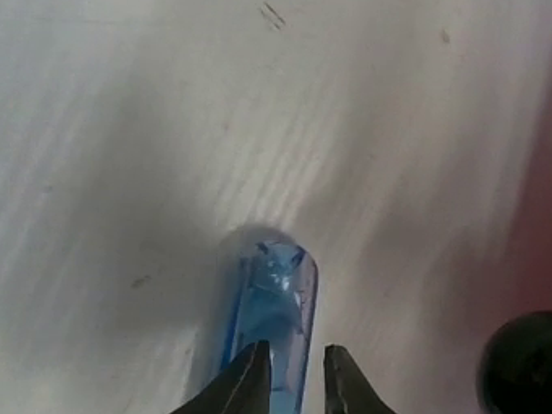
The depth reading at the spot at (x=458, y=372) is 7.6 inches.
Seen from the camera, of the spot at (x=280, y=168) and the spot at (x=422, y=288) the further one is the spot at (x=422, y=288).
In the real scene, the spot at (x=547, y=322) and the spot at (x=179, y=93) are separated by 3.6 inches, point to point.
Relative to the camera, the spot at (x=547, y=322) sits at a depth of 4.9 inches.
